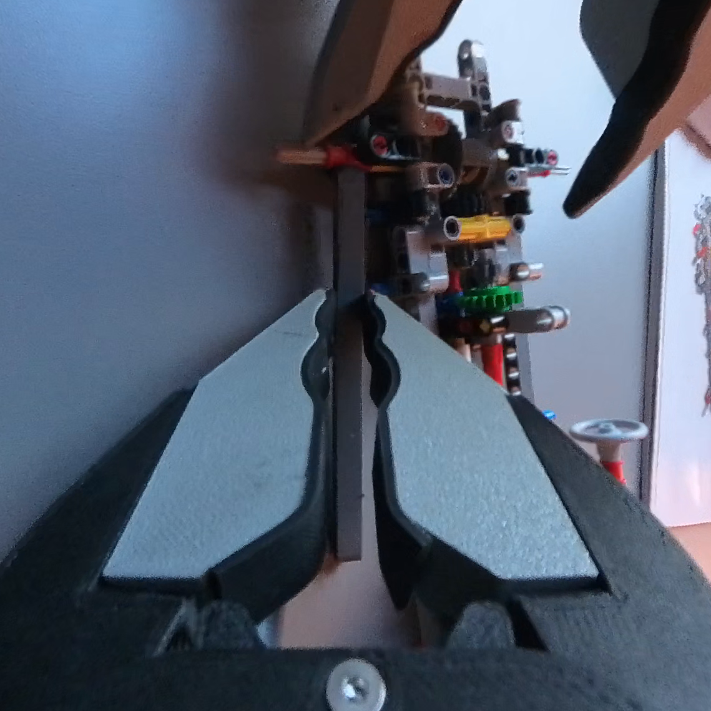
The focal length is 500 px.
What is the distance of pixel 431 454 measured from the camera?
83mm

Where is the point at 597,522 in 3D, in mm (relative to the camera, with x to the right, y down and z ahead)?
(34, 24, 73)

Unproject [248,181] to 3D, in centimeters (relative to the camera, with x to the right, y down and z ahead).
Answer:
(-3.1, -5.0, 14.4)

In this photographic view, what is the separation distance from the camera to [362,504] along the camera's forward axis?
0.551 feet

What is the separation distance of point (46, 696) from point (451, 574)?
0.048 metres

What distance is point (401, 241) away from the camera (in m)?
0.159

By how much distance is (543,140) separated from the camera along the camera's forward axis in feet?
0.775

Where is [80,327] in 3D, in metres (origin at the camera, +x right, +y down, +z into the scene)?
(-0.064, -0.007, 0.117)

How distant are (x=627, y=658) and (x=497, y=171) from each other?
0.509 feet

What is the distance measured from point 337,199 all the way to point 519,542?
0.111 metres

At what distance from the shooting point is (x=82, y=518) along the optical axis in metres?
0.072

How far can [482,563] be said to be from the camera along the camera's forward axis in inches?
2.61

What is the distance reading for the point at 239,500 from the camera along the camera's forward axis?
0.245ft

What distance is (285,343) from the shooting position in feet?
0.362

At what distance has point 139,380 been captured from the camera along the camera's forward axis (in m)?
0.125
